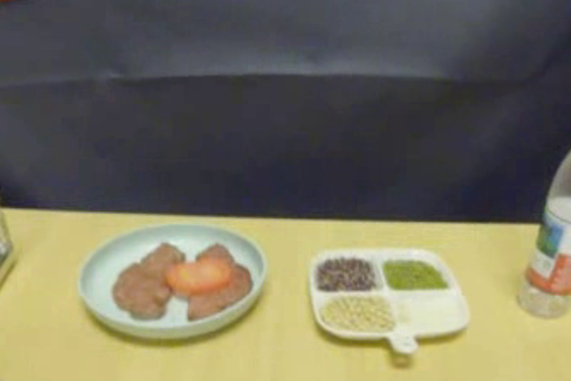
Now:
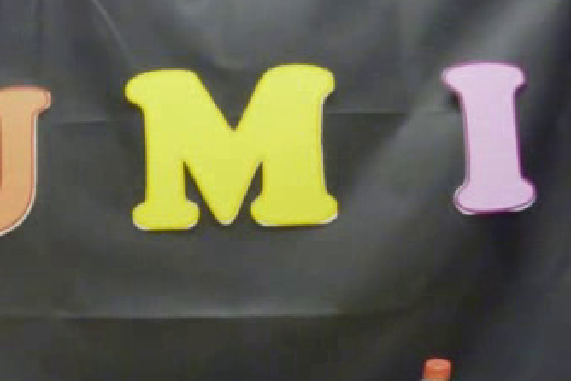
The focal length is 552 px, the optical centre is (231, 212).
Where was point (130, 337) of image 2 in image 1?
[194, 106]
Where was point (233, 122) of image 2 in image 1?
out of view
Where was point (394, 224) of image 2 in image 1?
out of view
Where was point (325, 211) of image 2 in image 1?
out of view
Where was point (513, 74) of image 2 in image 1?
out of view
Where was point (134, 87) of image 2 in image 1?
out of view
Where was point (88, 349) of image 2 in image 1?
[142, 123]
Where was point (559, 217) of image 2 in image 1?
out of view
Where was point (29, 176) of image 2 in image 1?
out of view
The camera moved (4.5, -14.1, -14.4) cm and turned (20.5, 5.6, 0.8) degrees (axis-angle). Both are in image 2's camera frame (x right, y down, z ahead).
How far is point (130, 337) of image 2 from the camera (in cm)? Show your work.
Same point in image 1: (194, 106)
Lens distortion: too large to triangulate
Depth ~ 93.9 cm
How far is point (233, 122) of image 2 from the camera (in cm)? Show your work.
Same point in image 1: out of view, so can't triangulate
Depth ~ 92.6 cm
